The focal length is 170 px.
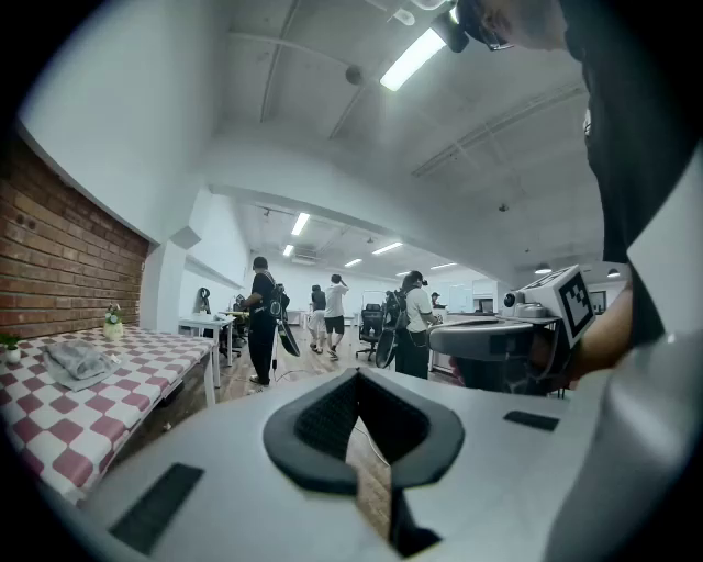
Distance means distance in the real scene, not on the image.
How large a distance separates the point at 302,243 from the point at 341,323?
9.602ft

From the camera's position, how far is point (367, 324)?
3.48 meters

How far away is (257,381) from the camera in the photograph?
1.80 m

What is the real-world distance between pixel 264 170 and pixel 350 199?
1.06m

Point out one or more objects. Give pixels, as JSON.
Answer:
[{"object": "towel", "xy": [75, 360]}]

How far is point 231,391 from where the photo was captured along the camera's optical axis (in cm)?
144.9

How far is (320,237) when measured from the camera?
455.4cm

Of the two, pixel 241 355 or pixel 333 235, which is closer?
pixel 241 355

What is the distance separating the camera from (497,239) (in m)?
3.87

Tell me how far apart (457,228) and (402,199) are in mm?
1520

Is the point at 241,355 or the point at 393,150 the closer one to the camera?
the point at 393,150

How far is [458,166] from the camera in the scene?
2.12m

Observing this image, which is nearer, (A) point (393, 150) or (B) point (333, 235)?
(A) point (393, 150)

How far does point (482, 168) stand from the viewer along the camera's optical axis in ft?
6.53

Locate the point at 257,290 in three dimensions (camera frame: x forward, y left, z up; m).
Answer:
(1.719, 1.100, -0.066)

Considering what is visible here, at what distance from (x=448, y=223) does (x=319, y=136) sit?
266.8 cm

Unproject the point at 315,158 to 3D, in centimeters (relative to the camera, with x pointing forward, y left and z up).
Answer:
(172.7, 48.2, 155.4)

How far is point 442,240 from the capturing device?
2747 millimetres
